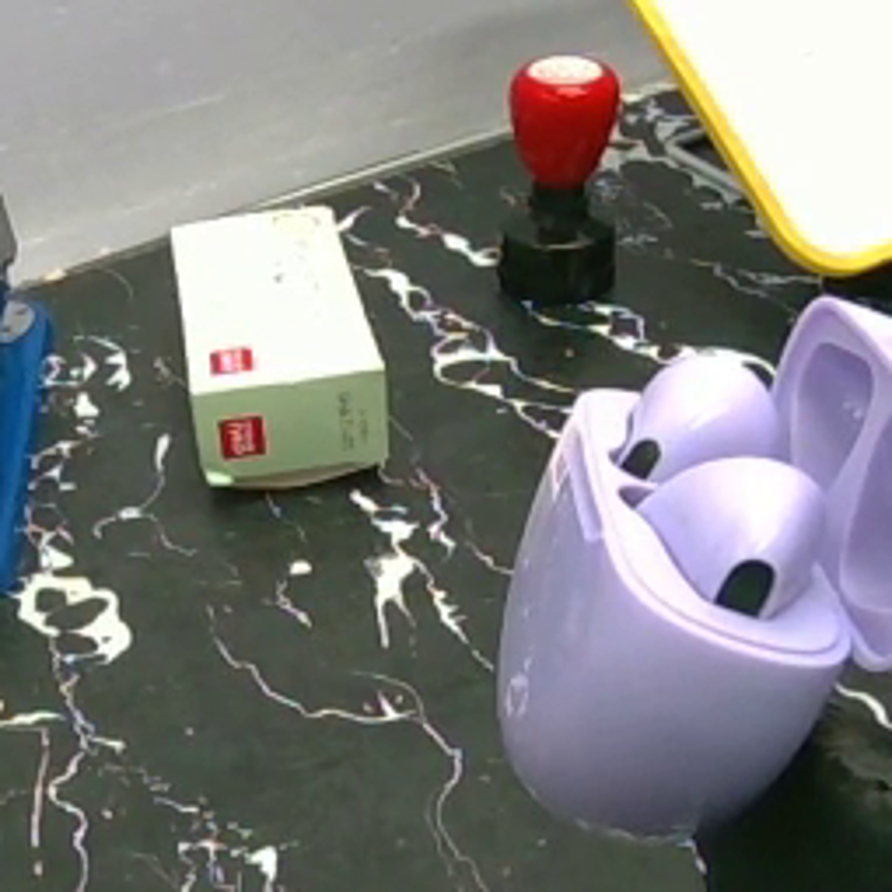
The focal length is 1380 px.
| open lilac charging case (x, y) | (676, 655) |
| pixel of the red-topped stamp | (561, 173) |
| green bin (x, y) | Not in frame. |
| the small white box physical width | 5.3 centimetres. |
